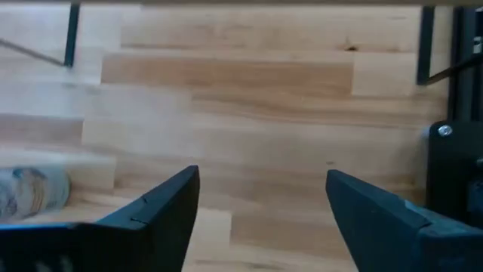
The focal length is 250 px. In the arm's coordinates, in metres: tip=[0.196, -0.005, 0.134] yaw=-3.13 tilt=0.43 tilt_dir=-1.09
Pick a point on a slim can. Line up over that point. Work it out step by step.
Slim can: at (30, 192)
Spot straight below the gripper: (286, 156)
Gap right in the picture: about -0.252 m
Gap up in the picture: about -0.036 m
Picture right, in the arm's axes = (cos(yaw), sin(yaw)) = (cos(-3.13), sin(-3.13)) = (-1.000, -0.012)
Picture up, in the arm's axes = (-sin(yaw), cos(yaw)) = (0.012, -1.000)
Move = gap right * picture right + gap up * picture up = -0.252 * (-1.000, -0.012) + (-0.036) * (0.012, -1.000) = (0.252, 0.039) m
Goal = tip + move = (0.196, -0.005) + (0.252, 0.039) = (0.448, 0.034) m
Length of the move = sqrt(0.252^2 + 0.039^2) = 0.255 m
Already lined up (within 0.02 m)? 0.255 >= 0.02, so no
